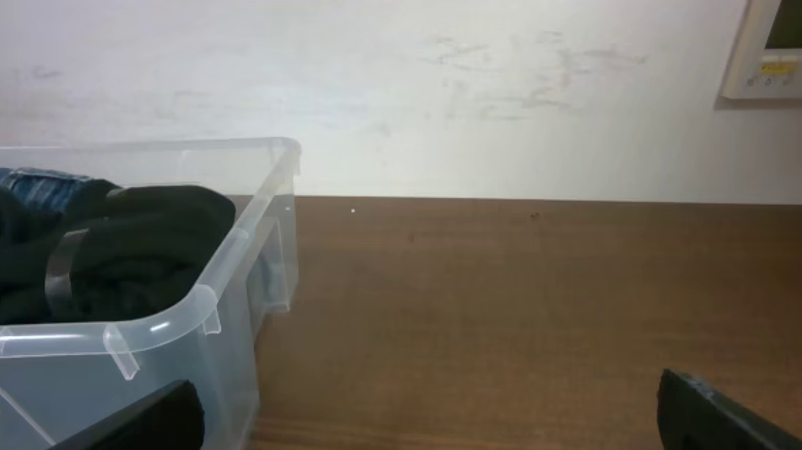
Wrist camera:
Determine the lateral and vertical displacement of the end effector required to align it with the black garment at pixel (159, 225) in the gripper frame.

Go 17.2cm left and 4.3cm down.

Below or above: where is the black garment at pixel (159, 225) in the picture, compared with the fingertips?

The black garment at pixel (159, 225) appears above the fingertips in the picture.

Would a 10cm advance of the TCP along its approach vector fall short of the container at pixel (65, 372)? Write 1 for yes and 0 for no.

0

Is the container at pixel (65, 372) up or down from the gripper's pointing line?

Move the gripper down.

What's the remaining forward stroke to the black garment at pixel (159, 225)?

Roughly 20.4cm ahead of the tips.

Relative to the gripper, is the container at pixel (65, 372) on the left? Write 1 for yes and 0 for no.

1

